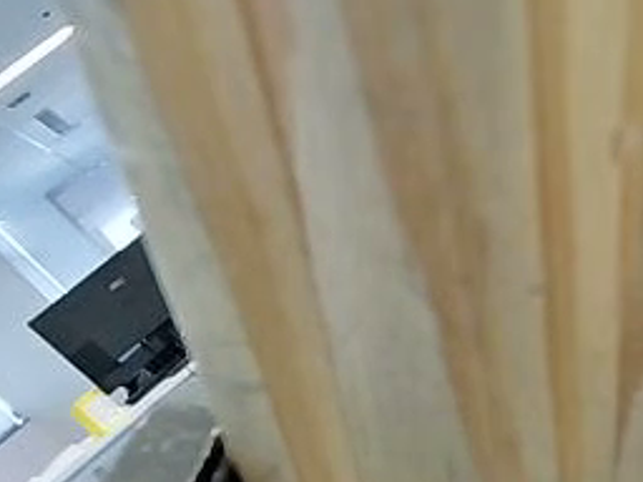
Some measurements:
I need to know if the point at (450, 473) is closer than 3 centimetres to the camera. no
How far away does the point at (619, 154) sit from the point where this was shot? 5 centimetres
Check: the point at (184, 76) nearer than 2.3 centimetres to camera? no
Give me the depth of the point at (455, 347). 5 centimetres
